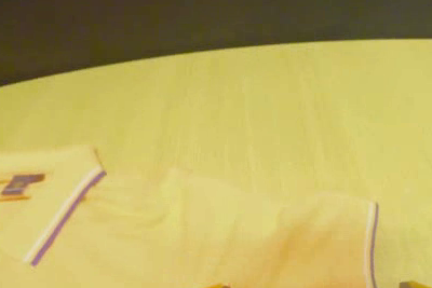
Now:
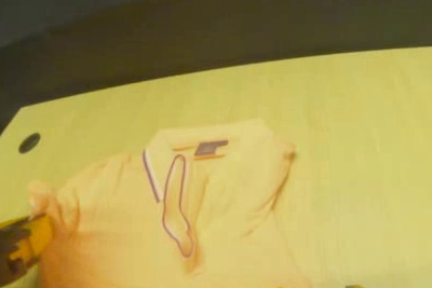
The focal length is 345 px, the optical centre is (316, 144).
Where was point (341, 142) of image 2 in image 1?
[185, 189]
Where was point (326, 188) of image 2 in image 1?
[143, 273]
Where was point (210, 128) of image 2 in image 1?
[29, 157]
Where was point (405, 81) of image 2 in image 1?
[309, 88]
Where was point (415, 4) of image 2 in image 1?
out of view
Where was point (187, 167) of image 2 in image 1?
out of view
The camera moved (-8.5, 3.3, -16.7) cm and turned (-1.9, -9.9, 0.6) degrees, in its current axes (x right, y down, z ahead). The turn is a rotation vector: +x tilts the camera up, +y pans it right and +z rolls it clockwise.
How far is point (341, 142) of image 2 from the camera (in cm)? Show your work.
Same point in image 1: (185, 189)
Lens distortion: too large to triangulate
Depth ≈ 42.6 cm
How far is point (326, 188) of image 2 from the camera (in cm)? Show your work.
Same point in image 1: (143, 273)
Lens distortion: too large to triangulate
Depth ≈ 37.1 cm
